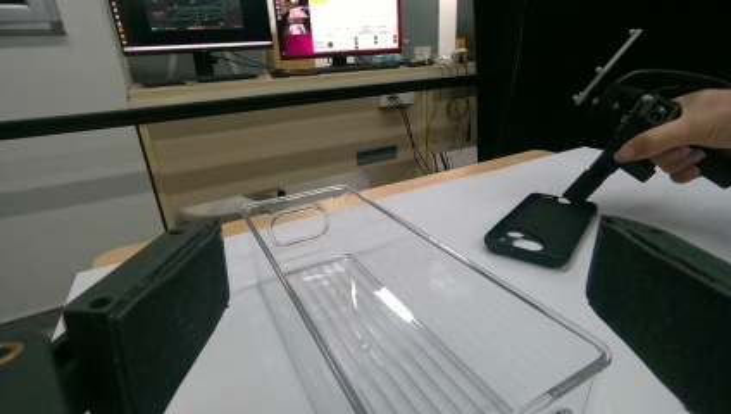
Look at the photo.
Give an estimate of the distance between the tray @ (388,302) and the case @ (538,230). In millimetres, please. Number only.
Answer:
198
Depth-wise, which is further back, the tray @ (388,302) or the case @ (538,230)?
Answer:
case
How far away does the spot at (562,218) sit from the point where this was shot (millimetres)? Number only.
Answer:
417
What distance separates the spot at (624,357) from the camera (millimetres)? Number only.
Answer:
233
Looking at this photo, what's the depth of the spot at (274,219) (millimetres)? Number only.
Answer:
325
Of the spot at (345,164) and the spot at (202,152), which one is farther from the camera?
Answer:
spot at (345,164)
